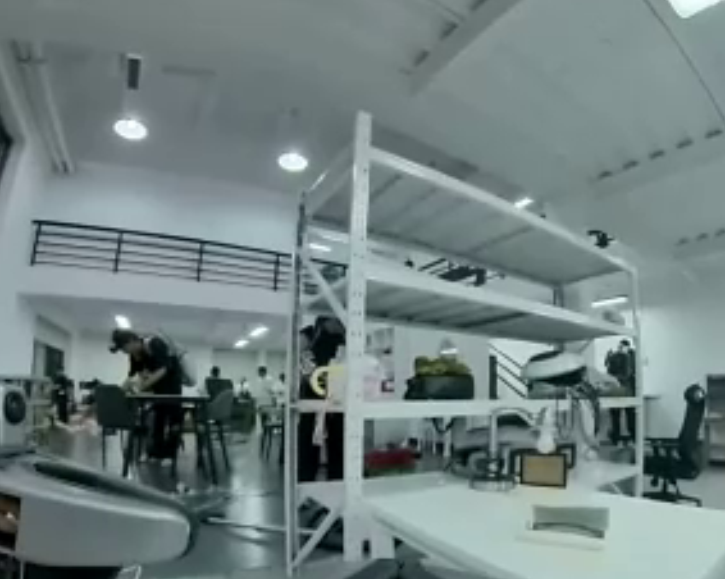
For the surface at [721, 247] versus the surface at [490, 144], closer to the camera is the surface at [490, 144].
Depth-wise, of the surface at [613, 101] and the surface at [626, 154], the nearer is the surface at [613, 101].
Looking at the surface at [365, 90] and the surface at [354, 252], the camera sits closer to the surface at [354, 252].
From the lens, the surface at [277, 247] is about 6.80 metres away.
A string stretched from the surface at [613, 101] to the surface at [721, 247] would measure 2.86 metres.
